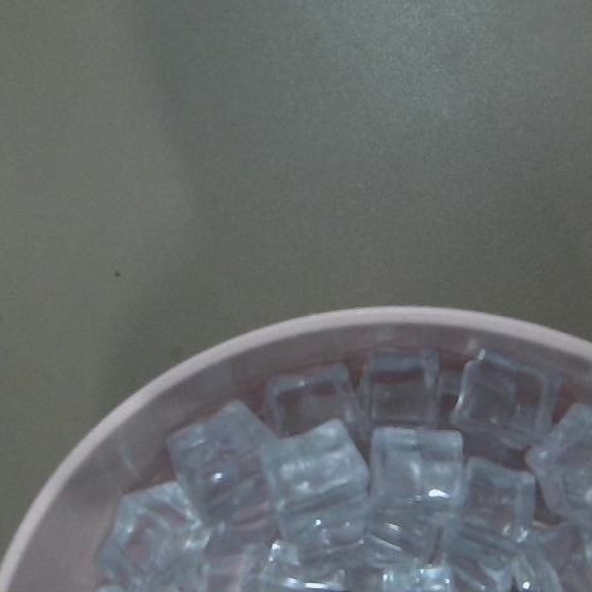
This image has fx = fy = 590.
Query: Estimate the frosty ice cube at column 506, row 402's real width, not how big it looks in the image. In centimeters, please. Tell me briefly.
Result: For the frosty ice cube at column 506, row 402, the width is 2.5cm.
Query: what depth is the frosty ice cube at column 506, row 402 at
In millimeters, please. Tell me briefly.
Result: The camera is separated from the frosty ice cube at column 506, row 402 by 160mm.
